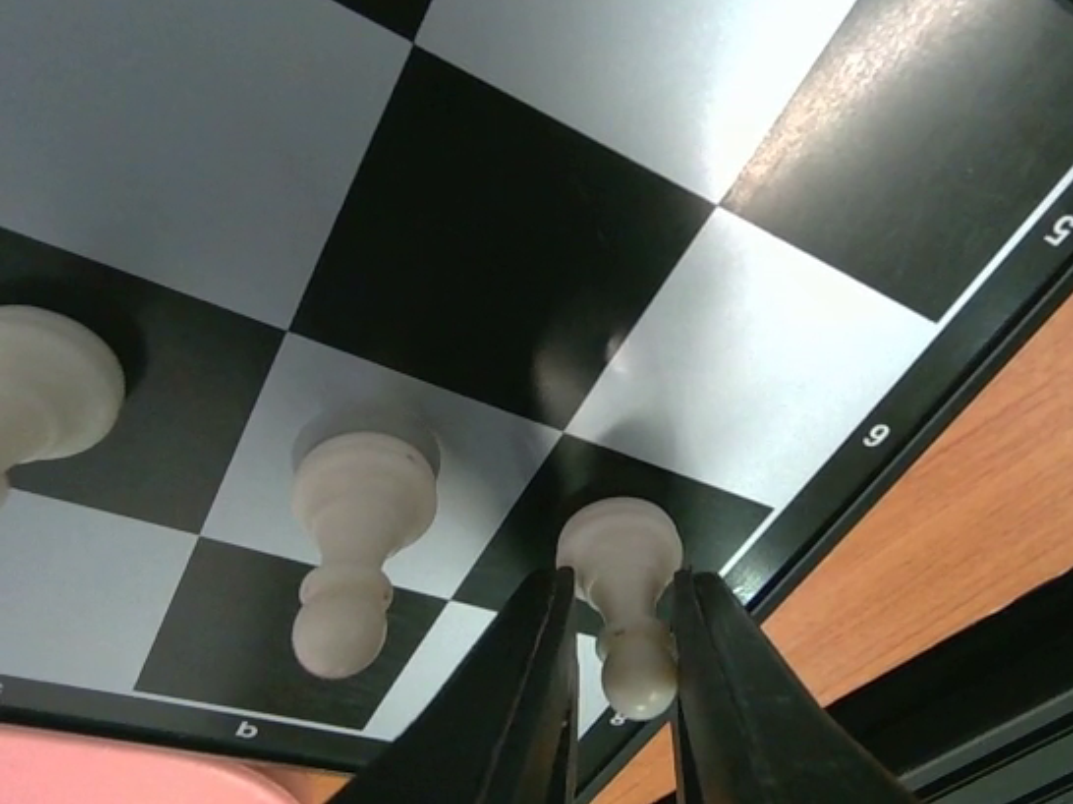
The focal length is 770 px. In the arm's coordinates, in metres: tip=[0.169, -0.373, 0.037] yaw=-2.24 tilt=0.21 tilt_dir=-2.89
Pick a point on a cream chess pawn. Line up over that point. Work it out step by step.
Cream chess pawn: at (620, 553)
Spot straight below the gripper: (627, 617)
Gap right in the image ≈ 0.000 m
Gap up in the image ≈ 0.010 m
Image right, in the arm's axes = (cos(yaw), sin(yaw)) = (cos(-2.24), sin(-2.24)) = (-0.620, -0.784)
Image up, in the arm's axes = (-sin(yaw), cos(yaw)) = (0.784, -0.620)
Move = gap right · image right + gap up · image up = 0.000 · (-0.620, -0.784) + 0.010 · (0.784, -0.620) = (0.008, -0.006) m
Target = tip + move = (0.169, -0.373) + (0.008, -0.006) = (0.177, -0.379) m
Distance to move = √(0.008² + (-0.006)²) = 0.010 m
Lined up to begin with (within 0.02 m)? 0.010 < 0.02, so yes
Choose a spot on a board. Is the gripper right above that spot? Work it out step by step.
Board: at (494, 240)
Spot straight below the gripper: (627, 617)
Gap right in the image ≈ -0.012 m
Gap up in the image ≈ 0.049 m
Image right, in the arm's axes = (cos(yaw), sin(yaw)) = (cos(-2.24), sin(-2.24)) = (-0.620, -0.784)
Image up, in the arm's axes = (-sin(yaw), cos(yaw)) = (0.784, -0.620)
Move = gap right · image right + gap up · image up = -0.012 · (-0.620, -0.784) + 0.049 · (0.784, -0.620) = (0.046, -0.021) m
Target = tip + move = (0.169, -0.373) + (0.046, -0.021) = (0.215, -0.394) m
Distance to move = √(0.046² + (-0.021)²) = 0.051 m
Lined up (within 0.02 m)? 0.051 ≥ 0.02, so no
